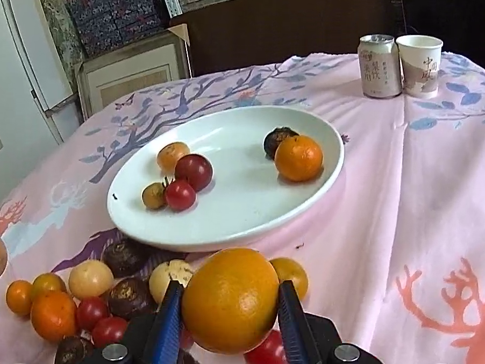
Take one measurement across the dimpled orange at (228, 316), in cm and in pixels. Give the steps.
Actual size ≈ 3.9 cm
Edges: (224, 354), (236, 247)
Apparent size = √((236 - 224)² + (354 - 247)²) = 108 px
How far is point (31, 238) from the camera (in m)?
0.39
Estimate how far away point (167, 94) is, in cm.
71.4
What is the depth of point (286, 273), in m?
0.21
